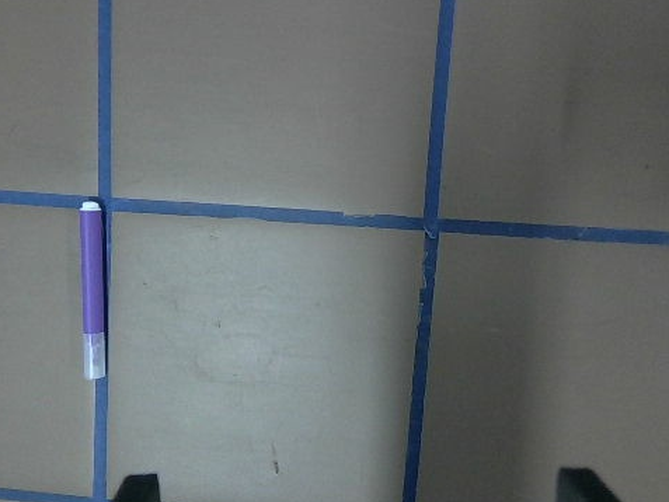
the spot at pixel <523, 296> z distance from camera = 47.8 cm
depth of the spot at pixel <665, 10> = 44.7 cm
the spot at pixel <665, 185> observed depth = 46.4 cm
